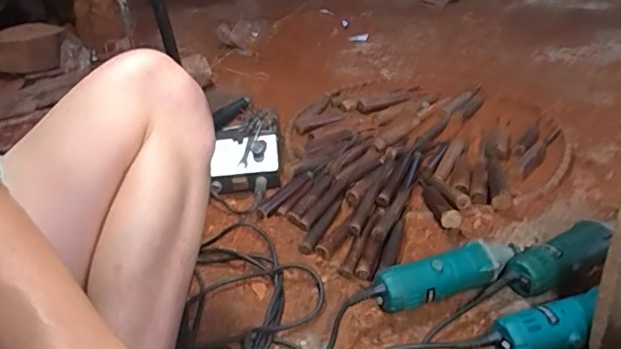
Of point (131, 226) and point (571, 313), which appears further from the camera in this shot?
point (571, 313)

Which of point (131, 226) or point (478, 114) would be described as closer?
point (131, 226)

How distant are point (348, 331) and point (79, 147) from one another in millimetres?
359

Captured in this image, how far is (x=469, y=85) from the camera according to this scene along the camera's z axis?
1.101 metres

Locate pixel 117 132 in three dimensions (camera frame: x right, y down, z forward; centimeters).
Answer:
(-17.2, -3.7, 46.0)

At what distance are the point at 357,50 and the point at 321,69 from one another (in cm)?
15.3

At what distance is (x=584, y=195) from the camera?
2.598 ft

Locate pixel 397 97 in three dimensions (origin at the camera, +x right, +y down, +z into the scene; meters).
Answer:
(0.179, -0.158, 1.066)

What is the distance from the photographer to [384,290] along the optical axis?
1.967 feet

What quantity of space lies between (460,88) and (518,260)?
564mm

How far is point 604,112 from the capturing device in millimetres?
1046

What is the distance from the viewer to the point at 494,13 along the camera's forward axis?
1772 millimetres

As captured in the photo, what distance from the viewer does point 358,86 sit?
117.7 cm

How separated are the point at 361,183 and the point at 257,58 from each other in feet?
2.366

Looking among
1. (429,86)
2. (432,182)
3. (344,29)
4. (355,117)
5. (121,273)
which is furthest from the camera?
(344,29)

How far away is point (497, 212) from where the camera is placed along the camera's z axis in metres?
0.753

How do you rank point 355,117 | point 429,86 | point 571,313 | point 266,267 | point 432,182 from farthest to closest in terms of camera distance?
point 429,86, point 355,117, point 432,182, point 266,267, point 571,313

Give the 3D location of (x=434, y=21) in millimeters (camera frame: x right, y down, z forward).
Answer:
(379, -467, 1580)

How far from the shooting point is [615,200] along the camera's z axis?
0.766 meters

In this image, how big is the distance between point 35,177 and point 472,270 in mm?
483

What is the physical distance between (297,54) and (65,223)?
1036 millimetres

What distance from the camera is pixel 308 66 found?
4.255 ft

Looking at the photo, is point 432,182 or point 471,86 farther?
point 471,86
